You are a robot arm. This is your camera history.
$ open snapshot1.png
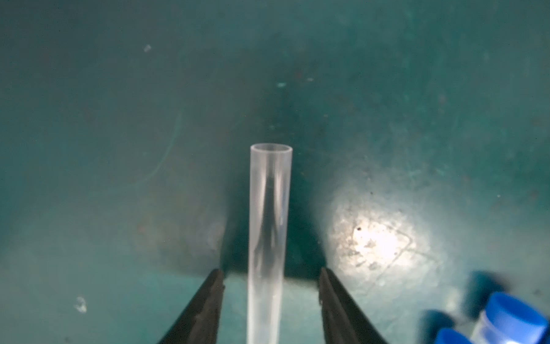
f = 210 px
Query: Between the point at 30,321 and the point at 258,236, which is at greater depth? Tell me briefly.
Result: Looks like the point at 30,321.
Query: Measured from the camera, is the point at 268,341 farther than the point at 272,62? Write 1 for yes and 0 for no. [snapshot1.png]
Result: 1
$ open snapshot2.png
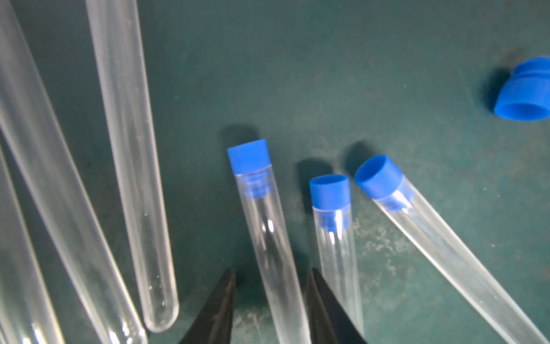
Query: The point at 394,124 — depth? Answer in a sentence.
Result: It's roughly 8.7 cm from the lens.
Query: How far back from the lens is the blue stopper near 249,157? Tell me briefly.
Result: Around 7.9 cm.
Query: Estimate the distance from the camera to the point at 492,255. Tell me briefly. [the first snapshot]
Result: Around 8.3 cm.
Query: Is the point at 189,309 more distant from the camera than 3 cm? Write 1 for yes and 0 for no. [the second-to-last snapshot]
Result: 1
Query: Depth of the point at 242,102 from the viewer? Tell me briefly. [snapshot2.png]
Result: About 8.2 cm.
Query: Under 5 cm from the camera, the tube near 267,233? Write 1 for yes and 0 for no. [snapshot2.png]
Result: 0
